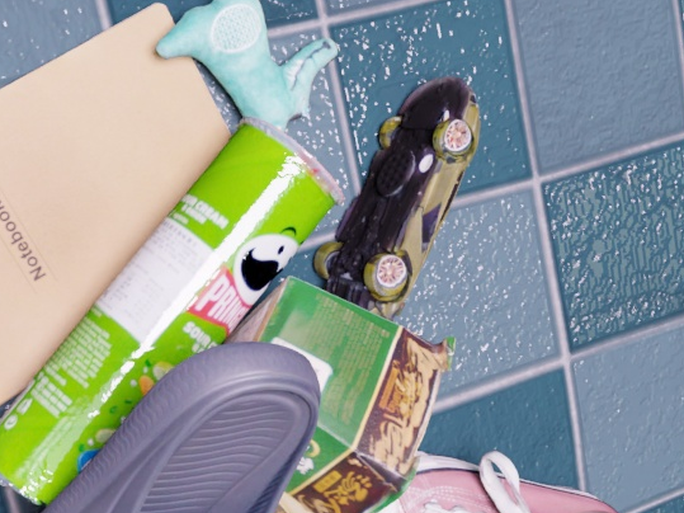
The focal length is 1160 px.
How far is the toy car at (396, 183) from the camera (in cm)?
68.5
